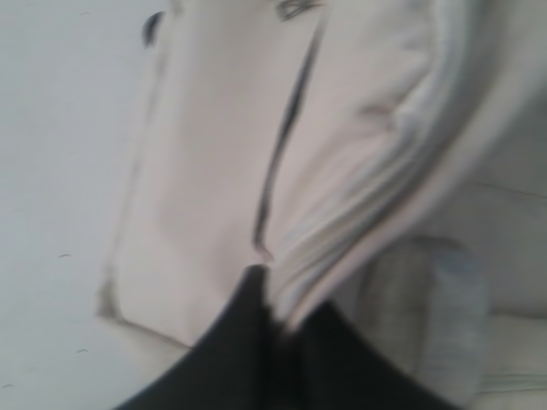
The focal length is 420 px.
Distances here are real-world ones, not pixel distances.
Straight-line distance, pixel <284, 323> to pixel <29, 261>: 7.4 inches.
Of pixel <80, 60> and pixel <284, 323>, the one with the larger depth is pixel <80, 60>.
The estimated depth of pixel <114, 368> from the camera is 9.0 inches.
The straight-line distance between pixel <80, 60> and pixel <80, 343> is 6.4 inches.
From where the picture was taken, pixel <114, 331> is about 8.9 inches away.
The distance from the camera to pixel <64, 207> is 9.3 inches.
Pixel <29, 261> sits 8.9 inches from the camera.
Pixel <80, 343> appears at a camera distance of 8.9 inches.
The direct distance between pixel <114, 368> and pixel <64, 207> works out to 3.6 inches.
